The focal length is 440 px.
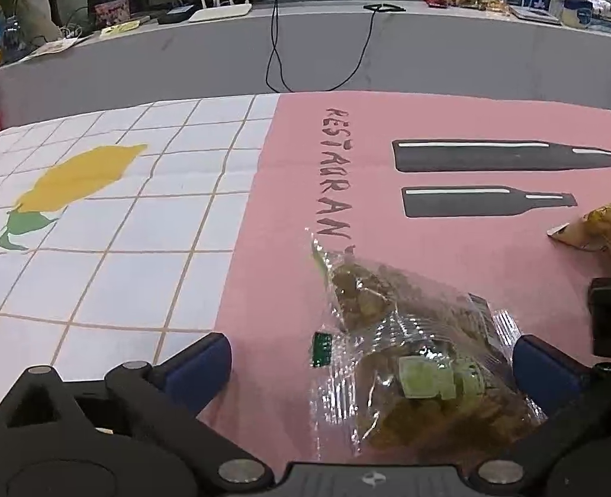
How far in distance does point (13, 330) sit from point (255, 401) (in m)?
0.13

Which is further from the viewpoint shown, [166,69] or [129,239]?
[166,69]

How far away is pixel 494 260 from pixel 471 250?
1.2 cm

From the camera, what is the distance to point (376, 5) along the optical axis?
121.2cm

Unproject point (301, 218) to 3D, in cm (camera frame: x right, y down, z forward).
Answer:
(-0.2, -1.5, 21.9)

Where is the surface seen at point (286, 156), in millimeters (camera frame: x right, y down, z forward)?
(-12, -56, 268)

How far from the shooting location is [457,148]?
0.26m

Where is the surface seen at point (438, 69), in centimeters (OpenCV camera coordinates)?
(39.0, -54.4, 122.3)

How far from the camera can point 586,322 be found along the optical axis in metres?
0.15

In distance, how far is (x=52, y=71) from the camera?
129.1cm

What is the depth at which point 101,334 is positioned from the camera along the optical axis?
171 millimetres

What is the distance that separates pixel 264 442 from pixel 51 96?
1.64 m

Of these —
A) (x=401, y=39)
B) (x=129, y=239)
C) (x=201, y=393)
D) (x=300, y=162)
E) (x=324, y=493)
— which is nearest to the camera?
(x=324, y=493)

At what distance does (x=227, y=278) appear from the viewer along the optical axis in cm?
19.1

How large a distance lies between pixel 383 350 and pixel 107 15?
1771mm

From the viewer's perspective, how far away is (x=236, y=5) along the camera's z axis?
1.29 metres

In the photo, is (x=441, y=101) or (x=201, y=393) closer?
(x=201, y=393)

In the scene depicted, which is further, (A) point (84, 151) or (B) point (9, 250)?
(A) point (84, 151)

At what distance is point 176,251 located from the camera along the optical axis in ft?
0.68

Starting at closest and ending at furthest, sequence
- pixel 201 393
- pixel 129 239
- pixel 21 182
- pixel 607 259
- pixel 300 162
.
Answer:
pixel 201 393 → pixel 607 259 → pixel 129 239 → pixel 300 162 → pixel 21 182

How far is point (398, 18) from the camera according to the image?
113.5 cm

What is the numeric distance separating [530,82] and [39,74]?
1684mm

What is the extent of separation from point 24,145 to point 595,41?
1475 millimetres
